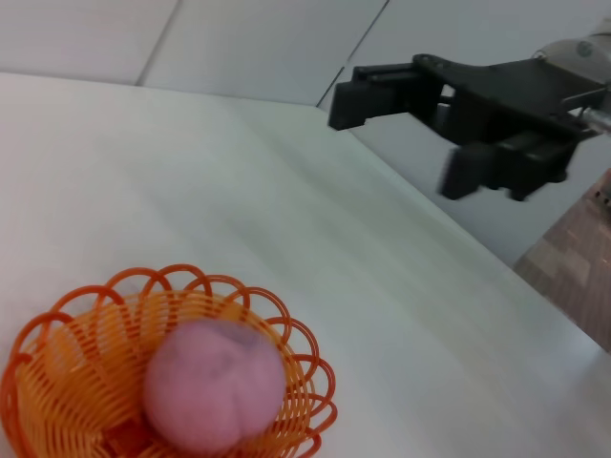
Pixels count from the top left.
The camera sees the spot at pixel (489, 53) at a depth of 817 mm.
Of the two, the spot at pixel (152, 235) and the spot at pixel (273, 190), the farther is the spot at pixel (273, 190).
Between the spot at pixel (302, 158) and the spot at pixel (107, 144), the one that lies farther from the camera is the spot at pixel (302, 158).
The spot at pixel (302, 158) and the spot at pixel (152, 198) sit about 292 mm from each other.
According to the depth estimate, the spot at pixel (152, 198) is 456 mm from the camera.
